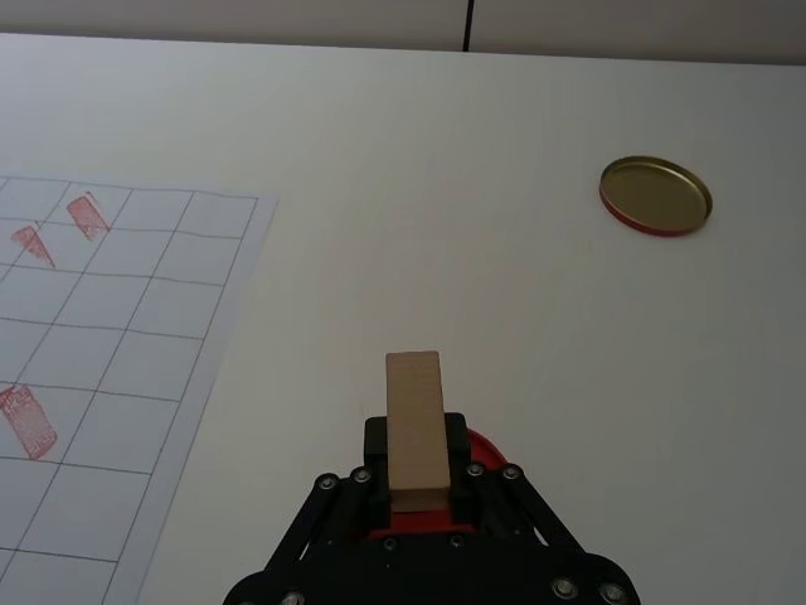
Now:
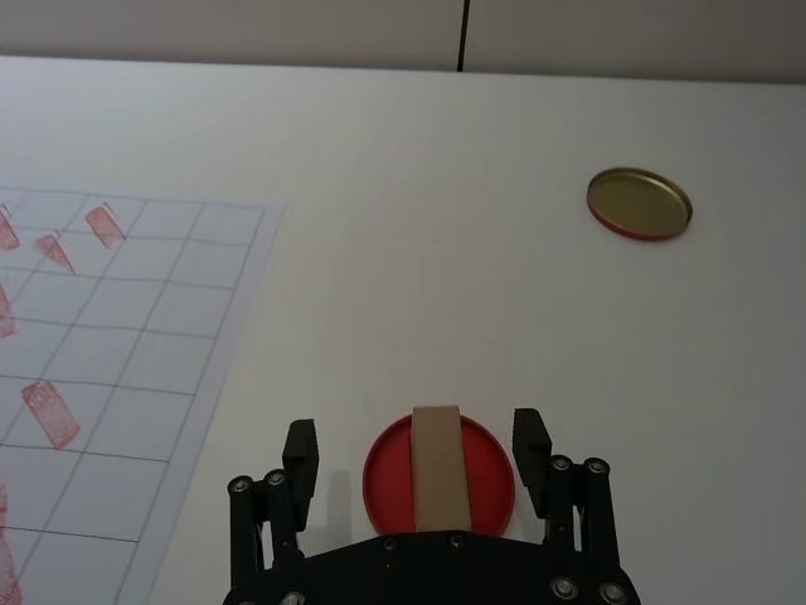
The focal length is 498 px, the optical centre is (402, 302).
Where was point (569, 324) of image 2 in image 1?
[580, 327]
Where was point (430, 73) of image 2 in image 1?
[433, 53]
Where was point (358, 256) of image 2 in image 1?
[355, 251]
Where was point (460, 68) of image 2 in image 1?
[466, 48]
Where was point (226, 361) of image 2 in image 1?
[214, 364]
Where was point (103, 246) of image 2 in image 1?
[86, 238]
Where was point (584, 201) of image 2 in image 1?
[597, 191]
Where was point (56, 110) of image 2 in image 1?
[36, 91]
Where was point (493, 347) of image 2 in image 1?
[498, 351]
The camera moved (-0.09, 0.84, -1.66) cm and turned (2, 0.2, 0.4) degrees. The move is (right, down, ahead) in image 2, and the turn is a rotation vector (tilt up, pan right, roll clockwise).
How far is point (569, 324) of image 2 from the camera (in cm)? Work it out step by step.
Same point in image 1: (580, 327)
Lens distortion: small
With the camera's turn undone = (580, 327) rotated by (-2, -0.2, -0.4) degrees = (579, 343)
Shift in y = 343 - 324 = 19 px
Pixels from centre = 343 - 302 = 41 px
Depth = (focal length * move down - pixels from centre * move ahead) / shift = (498 * 0.84 - 41 * (-1.66)) / 19 = (418.32 - (-68.06)) / 19 = 486.38 / 19 = 25.6 cm
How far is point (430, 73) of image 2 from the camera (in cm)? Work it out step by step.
Same point in image 1: (433, 53)
Lens distortion: small
With the camera's turn undone = (433, 53) rotated by (-2, -0.2, -0.4) degrees = (429, 74)
Shift in x = 429 - 430 = -1 px, too small to triangulate
Depth ≈ 37.9 cm
